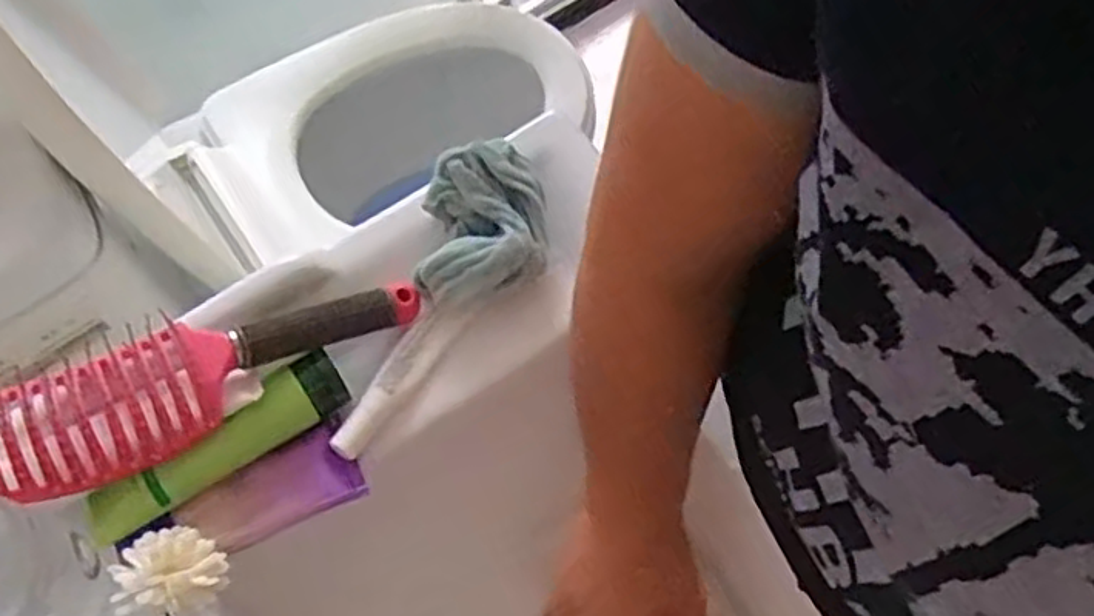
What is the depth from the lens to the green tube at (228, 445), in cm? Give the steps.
Opposite edges: (90, 521), (338, 371)
Actual size across the view ~ 16.0 cm
Size in the image = sqrt((338 - 90)**2 + (521 - 371)**2) = 290 px
Focal length ~ 900 px
Depth = focal length * actual size / size in the image = 900 * 16.0 / 290 = 49.7 cm
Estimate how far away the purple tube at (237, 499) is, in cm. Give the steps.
Opposite edges: (115, 547), (340, 420)
Actual size across the view ~ 14.5 cm
Size in the image = sqrt((340 - 115)**2 + (547 - 420)**2) = 258 px
Depth = focal length * actual size / size in the image = 900 * 14.5 / 258 = 50.6 cm
